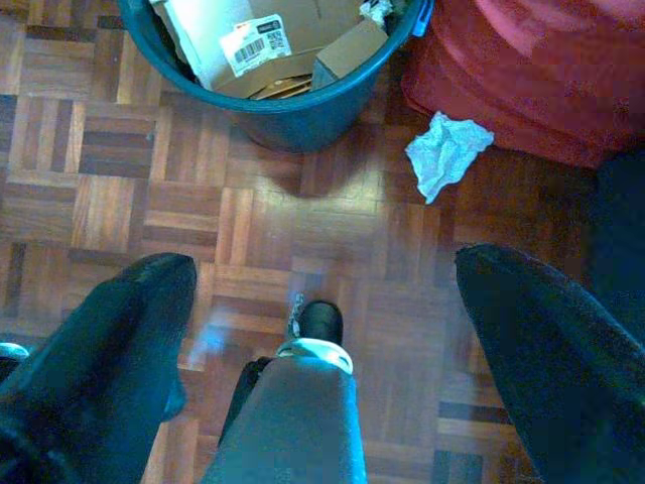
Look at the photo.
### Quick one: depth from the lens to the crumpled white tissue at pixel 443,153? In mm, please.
600

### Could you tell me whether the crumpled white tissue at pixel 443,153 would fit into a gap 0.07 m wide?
no

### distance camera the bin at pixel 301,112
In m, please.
0.392

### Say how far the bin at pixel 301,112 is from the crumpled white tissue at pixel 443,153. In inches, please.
11.3

